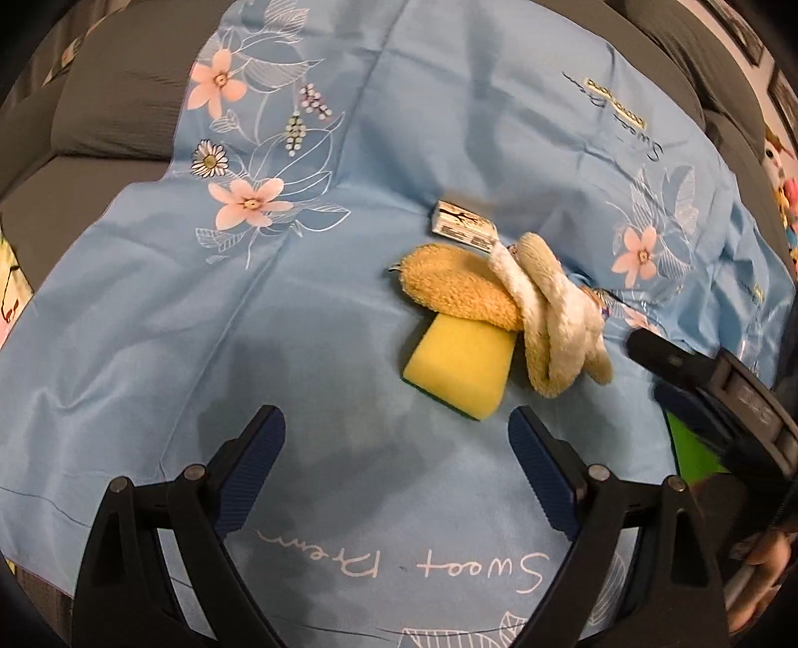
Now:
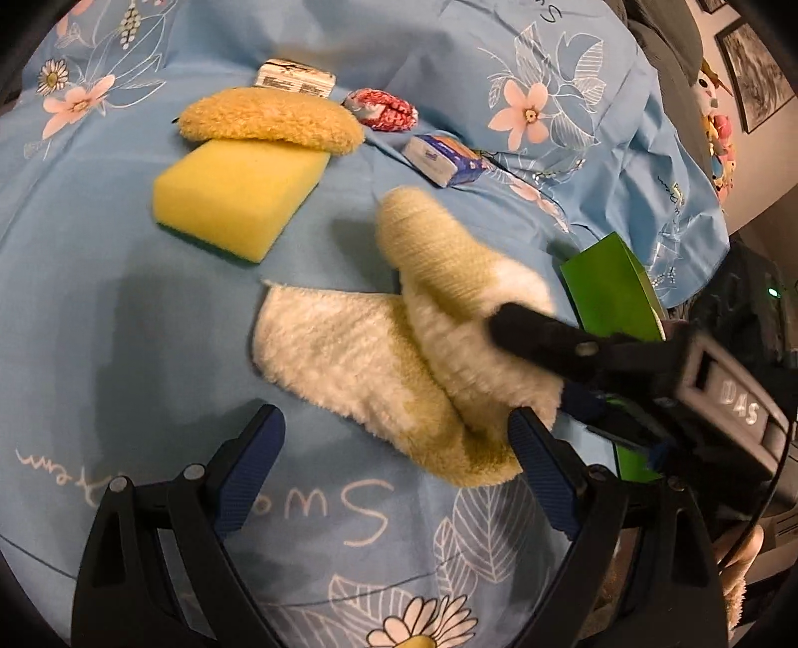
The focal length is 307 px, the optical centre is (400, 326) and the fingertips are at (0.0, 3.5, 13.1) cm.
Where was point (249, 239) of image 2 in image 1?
[481, 407]
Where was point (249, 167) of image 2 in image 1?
[477, 349]
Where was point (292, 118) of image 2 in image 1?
[503, 313]
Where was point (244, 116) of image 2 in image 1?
[470, 304]
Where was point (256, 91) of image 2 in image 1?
[460, 261]
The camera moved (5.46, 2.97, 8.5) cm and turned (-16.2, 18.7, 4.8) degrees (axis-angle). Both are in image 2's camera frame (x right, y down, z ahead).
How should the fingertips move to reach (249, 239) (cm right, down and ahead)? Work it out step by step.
Same point in image 1: (481, 407)
Lens distortion: too large to triangulate
Estimated depth ≈ 11.2 cm
Right of the camera ≈ -6.2 cm
Down from the camera ≈ -3.6 cm
From the fingertips = (right, down, depth) - fingertips = (-6.2, -3.6, 11.2) - (0.0, 3.5, 13.1) = (-6.2, -7.1, -1.9) cm
Is that point where the fingertips would close? no
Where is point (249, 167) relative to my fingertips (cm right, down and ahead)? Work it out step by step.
Same point in image 1: (477, 349)
Lens distortion: too large to triangulate
Estimated depth ≈ 11.6 cm
Right of the camera ≈ -7.0 cm
Down from the camera ≈ -7.4 cm
From the fingertips = (right, down, depth) - fingertips = (-7.0, -7.4, 11.6) - (0.0, 3.5, 13.1) = (-7.0, -10.9, -1.5) cm
Is that point where the fingertips would close? no
